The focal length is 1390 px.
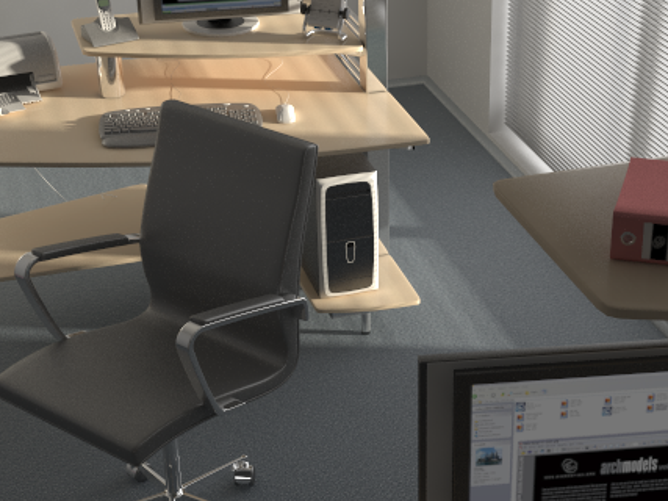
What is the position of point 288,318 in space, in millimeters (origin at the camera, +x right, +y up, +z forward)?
(-108, -166, 3414)

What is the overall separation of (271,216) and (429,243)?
1.83 metres

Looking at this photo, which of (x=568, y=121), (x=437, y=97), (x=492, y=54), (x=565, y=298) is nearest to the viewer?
(x=565, y=298)

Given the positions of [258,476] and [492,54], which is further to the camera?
[492,54]

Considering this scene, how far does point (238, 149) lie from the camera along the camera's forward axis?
134 inches

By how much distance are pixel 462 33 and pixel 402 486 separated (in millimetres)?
2740

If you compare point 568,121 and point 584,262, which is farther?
point 568,121

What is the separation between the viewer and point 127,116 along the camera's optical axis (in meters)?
4.25

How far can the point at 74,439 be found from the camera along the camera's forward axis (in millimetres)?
4089

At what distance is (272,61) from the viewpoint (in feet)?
15.5

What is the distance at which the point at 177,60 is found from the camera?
4.76 metres

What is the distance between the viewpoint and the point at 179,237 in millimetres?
3545

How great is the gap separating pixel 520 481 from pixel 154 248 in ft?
5.79

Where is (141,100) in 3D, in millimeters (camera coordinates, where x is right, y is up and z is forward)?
(-596, 467, 4432)

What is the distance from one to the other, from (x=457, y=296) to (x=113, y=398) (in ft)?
5.75

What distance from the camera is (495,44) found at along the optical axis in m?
5.71

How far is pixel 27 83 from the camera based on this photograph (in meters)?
4.51

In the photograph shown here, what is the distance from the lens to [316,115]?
4.30 m

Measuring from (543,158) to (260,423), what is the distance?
1.95 meters

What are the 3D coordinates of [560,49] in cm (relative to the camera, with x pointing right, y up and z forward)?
(85, 76, 518)

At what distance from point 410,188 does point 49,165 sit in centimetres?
187

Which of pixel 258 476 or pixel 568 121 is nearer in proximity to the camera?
pixel 258 476

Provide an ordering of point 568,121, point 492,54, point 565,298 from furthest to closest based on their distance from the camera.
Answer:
point 492,54 → point 568,121 → point 565,298
